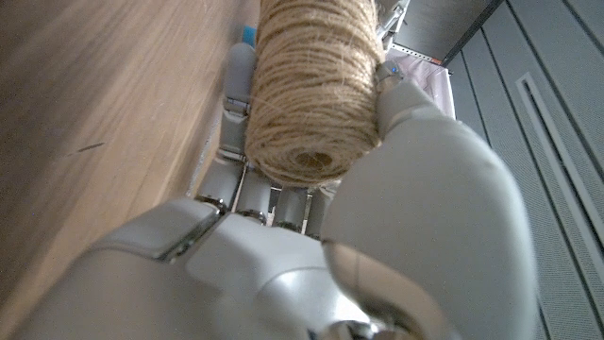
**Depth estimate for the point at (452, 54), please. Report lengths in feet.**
6.4ft

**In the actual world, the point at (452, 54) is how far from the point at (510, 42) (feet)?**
1.7ft

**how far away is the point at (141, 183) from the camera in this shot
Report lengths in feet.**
0.7ft

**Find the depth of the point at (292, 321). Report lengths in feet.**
0.2ft

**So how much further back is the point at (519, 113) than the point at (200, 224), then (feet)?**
4.2ft

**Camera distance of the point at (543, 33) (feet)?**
4.3ft

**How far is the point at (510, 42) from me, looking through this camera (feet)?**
4.9ft

